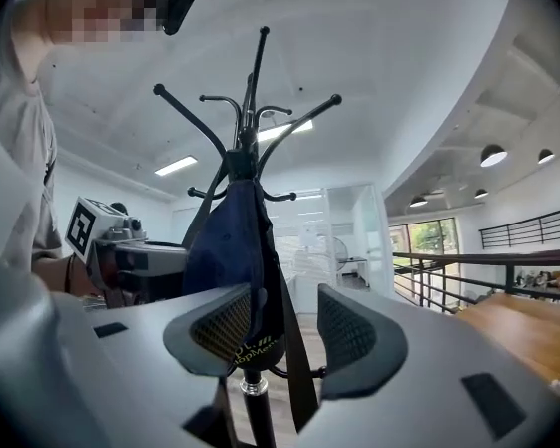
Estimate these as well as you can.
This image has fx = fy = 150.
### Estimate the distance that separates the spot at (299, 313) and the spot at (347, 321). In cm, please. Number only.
307

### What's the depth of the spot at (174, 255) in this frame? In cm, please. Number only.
14

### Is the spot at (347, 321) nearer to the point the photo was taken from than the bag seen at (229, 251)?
yes

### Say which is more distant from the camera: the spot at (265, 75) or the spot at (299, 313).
spot at (299, 313)

